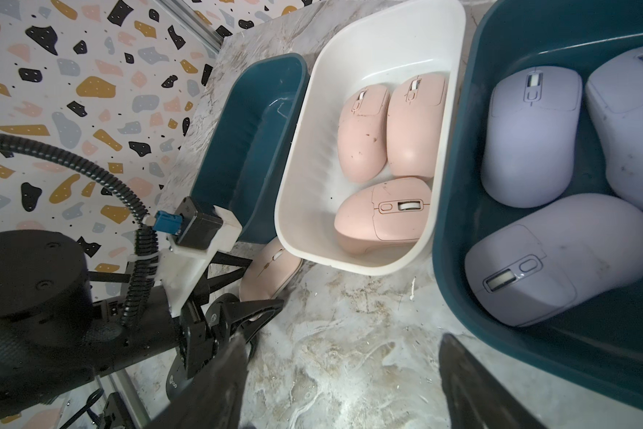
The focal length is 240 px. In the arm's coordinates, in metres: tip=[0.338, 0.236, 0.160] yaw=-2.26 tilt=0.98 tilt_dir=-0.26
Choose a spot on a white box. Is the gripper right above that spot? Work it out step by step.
White box: pixel (403, 42)
Going straight down, the gripper lands at: (433, 334)
Offset right in the picture ≈ 0.014 m (measured in the arm's xy plane; from this camera angle, the point appears left of the landing spot)
Offset up in the picture ≈ 0.269 m
Picture right, in the arm's axes = (cos(yaw), sin(yaw)) = (cos(-2.26), sin(-2.26)) = (-0.636, -0.772)
Picture up, in the arm's axes = (-sin(yaw), cos(yaw)) = (0.772, -0.636)
Move = offset right × picture right + offset up × picture up = 0.014 × (-0.636, -0.772) + 0.269 × (0.772, -0.636) = (0.199, -0.182) m
Goal = tip + move = (0.338, 0.236) + (0.199, -0.182) = (0.537, 0.054) m
Length of the move = √(0.199² + (-0.182)²) = 0.270 m
Lined up (within 0.02 m)? 0.270 ≥ 0.02, so no
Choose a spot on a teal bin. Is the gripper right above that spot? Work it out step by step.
Teal bin: pixel (622, 344)
Going straight down, the gripper lands at: (433, 334)
Offset right in the picture ≈ 0.112 m
Offset up in the picture ≈ -0.002 m
Picture right, in the arm's axes = (cos(yaw), sin(yaw)) = (cos(-2.26), sin(-2.26)) = (-0.636, -0.772)
Picture up, in the arm's axes = (-sin(yaw), cos(yaw)) = (0.772, -0.636)
Move = offset right × picture right + offset up × picture up = 0.112 × (-0.636, -0.772) + (-0.002) × (0.772, -0.636) = (-0.073, -0.085) m
Goal = tip + move = (0.338, 0.236) + (-0.073, -0.085) = (0.265, 0.151) m
Length of the move = √((-0.073)² + (-0.085)²) = 0.112 m
Lined up (within 0.02 m)? 0.112 ≥ 0.02, so no
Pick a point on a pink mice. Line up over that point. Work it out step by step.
Pink mice: pixel (381, 217)
Going straight down, the gripper lands at: (433, 334)
Offset right in the picture ≈ -0.024 m
Offset up in the picture ≈ 0.089 m
Picture right, in the arm's axes = (cos(yaw), sin(yaw)) = (cos(-2.26), sin(-2.26)) = (-0.636, -0.772)
Picture up, in the arm's axes = (-sin(yaw), cos(yaw)) = (0.772, -0.636)
Move = offset right × picture right + offset up × picture up = -0.024 × (-0.636, -0.772) + 0.089 × (0.772, -0.636) = (0.084, -0.038) m
Goal = tip + move = (0.338, 0.236) + (0.084, -0.038) = (0.422, 0.198) m
Length of the move = √(0.084² + (-0.038)²) = 0.092 m
Lined up before the move (within 0.02 m)? 0.092 ≥ 0.02, so no
